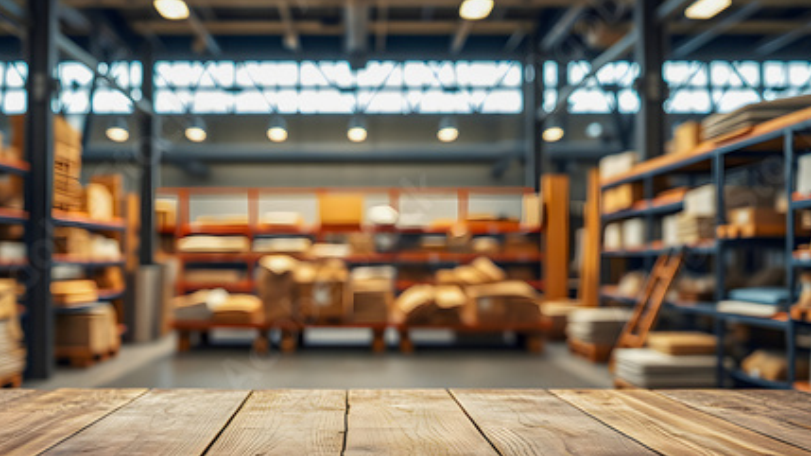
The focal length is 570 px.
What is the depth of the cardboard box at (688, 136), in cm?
518.8
